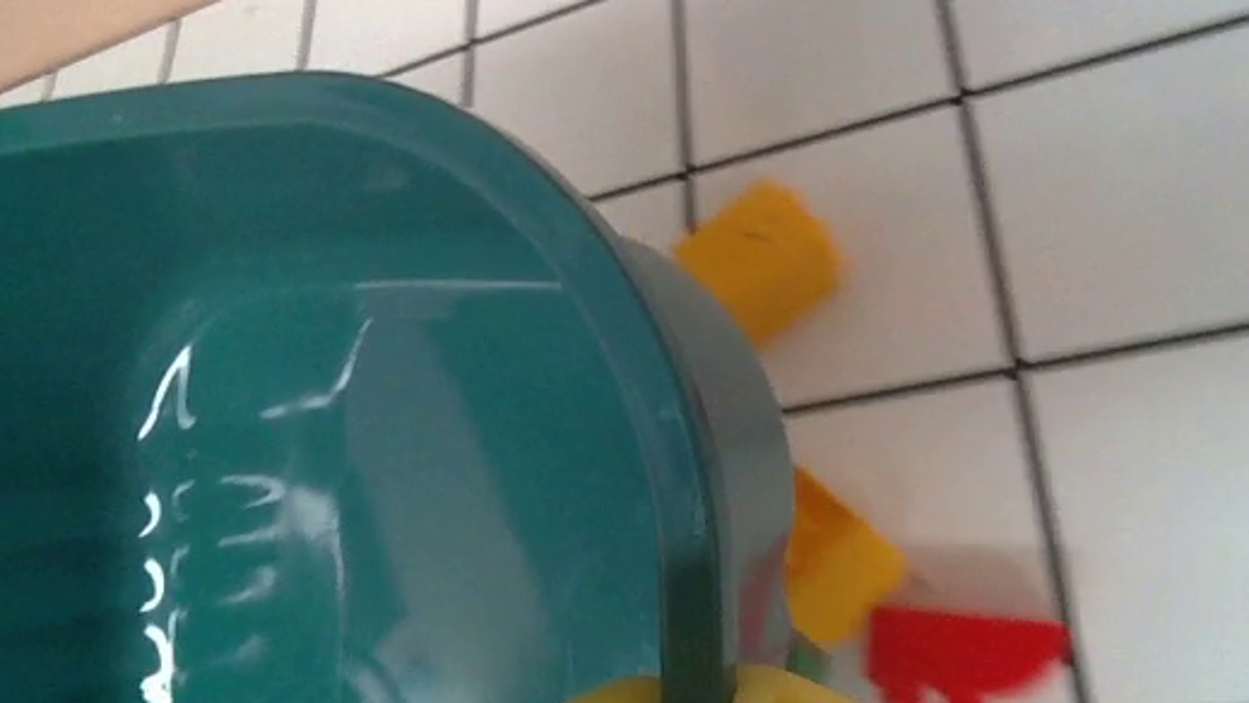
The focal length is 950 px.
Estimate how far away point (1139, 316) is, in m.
0.271
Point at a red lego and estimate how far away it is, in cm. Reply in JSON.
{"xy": [968, 658], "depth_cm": 24.6}
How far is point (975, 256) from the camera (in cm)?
29.6
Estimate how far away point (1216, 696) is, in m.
0.232
